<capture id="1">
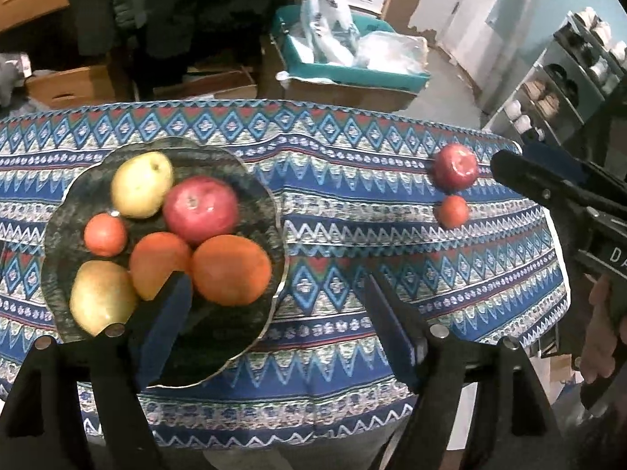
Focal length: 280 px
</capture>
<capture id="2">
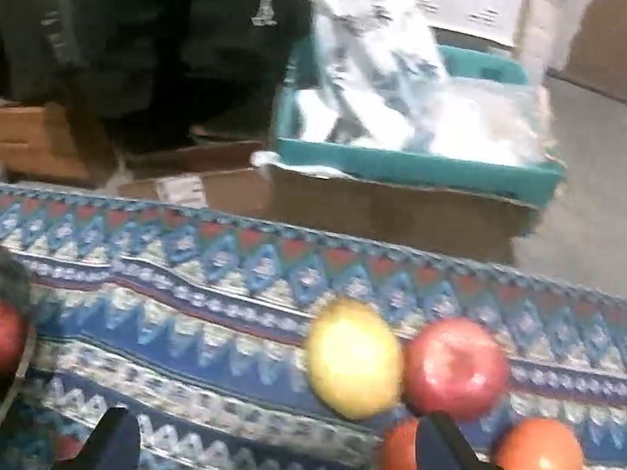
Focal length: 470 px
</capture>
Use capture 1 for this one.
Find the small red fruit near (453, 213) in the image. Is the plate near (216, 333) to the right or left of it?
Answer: left
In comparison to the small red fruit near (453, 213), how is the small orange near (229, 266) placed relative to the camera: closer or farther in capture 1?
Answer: closer
